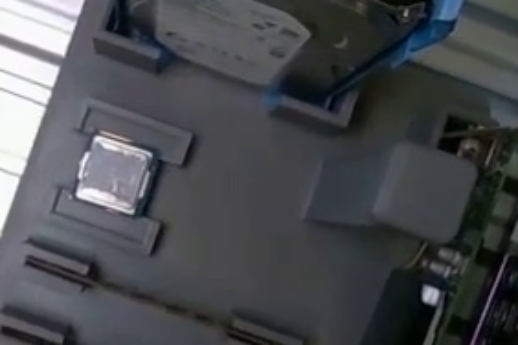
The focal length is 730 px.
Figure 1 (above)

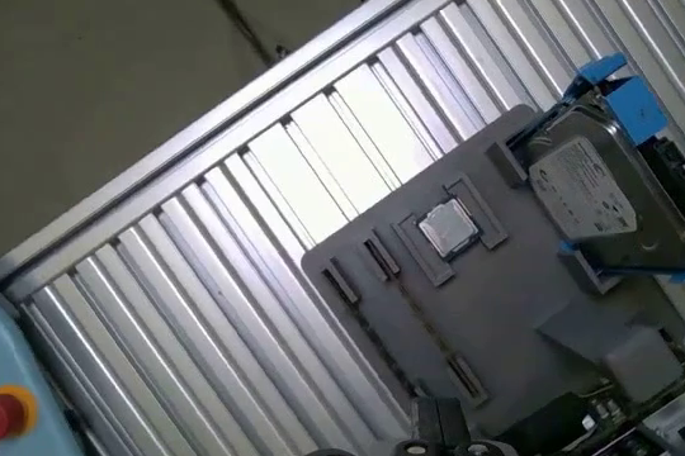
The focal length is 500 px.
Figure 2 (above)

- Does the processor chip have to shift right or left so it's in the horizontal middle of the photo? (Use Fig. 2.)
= left
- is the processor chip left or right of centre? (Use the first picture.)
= left
